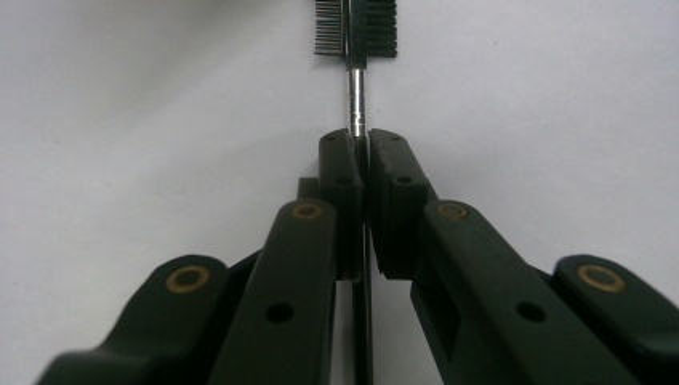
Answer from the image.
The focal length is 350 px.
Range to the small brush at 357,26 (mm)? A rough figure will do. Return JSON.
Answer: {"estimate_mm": 97}
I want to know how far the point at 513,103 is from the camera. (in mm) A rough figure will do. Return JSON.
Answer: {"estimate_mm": 110}
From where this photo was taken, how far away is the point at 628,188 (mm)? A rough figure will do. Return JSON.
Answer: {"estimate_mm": 112}
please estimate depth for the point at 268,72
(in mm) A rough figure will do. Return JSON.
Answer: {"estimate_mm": 108}
